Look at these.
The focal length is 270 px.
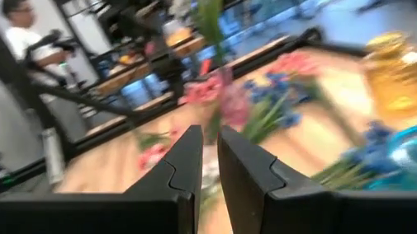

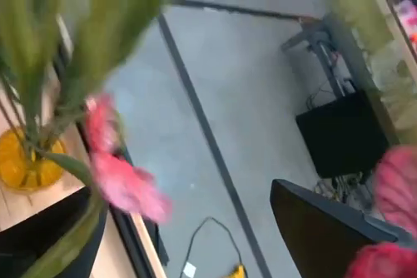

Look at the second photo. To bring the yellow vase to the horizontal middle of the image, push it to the right.
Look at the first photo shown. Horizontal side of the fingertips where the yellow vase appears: right
